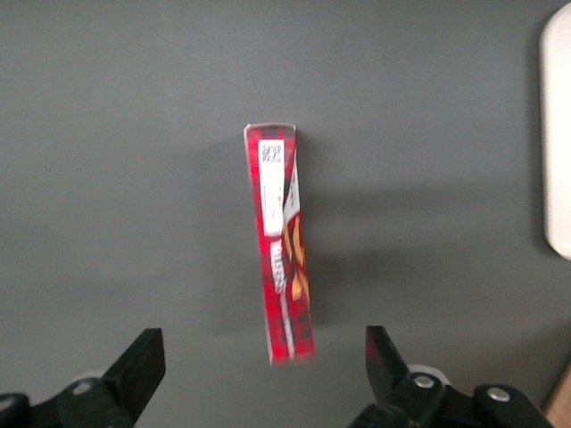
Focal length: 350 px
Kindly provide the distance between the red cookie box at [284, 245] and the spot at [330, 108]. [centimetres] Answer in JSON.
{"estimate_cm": 15.9}
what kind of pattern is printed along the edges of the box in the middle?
a checked plaid pattern
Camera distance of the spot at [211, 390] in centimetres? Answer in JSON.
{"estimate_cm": 44.5}
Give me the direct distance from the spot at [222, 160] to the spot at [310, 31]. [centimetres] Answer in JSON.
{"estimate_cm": 15.7}
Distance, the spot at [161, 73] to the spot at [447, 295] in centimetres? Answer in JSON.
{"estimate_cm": 40.4}
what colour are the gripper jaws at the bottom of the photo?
the gripper jaws are black.
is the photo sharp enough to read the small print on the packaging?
no, it's a bit blurry, so the small print can't be read.
